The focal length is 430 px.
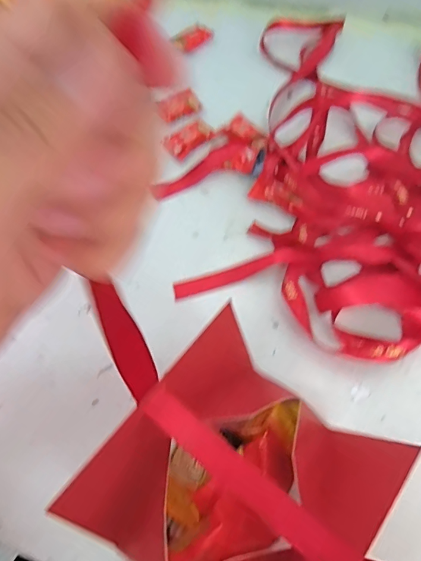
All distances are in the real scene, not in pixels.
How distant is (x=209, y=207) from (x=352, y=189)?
0.144 m

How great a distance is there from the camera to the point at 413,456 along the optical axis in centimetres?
24.6

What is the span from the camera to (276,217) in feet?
1.396

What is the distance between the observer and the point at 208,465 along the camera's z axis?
27.0cm

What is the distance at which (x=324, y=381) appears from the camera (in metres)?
0.347

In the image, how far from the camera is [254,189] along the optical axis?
433mm

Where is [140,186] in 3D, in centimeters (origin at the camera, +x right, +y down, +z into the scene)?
(-2.0, -2.6, 11.9)

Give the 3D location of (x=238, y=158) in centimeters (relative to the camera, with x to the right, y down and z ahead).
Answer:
(2.9, -12.7, 45.0)

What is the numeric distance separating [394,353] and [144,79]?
0.305 metres

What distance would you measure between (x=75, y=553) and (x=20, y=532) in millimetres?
43

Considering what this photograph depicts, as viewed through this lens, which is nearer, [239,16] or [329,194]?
[329,194]

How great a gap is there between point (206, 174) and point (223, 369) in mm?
233

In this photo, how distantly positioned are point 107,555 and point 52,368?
146mm

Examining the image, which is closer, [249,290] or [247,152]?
[249,290]

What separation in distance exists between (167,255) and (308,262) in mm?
131

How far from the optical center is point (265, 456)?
10.92 inches

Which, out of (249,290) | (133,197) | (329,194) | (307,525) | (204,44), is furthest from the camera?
(204,44)

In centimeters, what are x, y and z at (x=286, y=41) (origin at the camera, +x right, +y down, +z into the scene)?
(9.8, -30.7, 55.1)

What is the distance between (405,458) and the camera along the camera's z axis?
24.9 centimetres

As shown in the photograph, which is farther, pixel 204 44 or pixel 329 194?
pixel 204 44

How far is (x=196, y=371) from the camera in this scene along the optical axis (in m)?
0.279

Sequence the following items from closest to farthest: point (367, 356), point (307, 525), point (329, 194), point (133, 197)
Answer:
point (133, 197)
point (307, 525)
point (367, 356)
point (329, 194)

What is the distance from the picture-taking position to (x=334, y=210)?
0.420m
